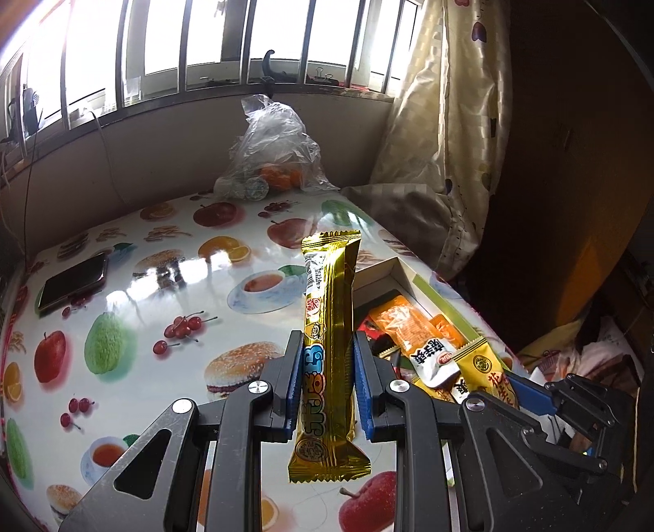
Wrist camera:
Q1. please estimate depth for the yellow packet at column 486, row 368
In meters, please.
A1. 0.127 m.

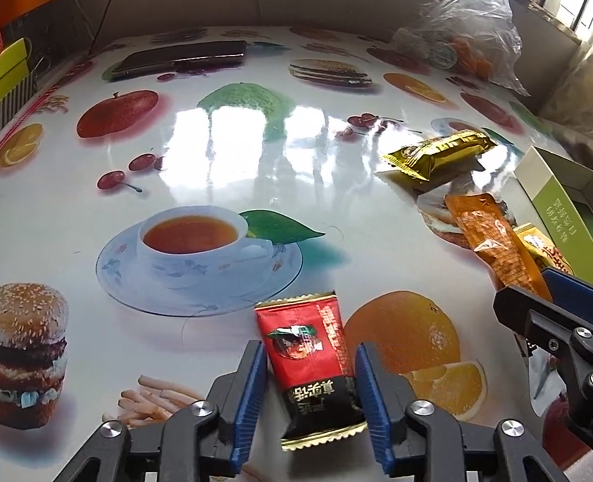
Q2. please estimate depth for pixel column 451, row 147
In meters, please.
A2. 0.205 m.

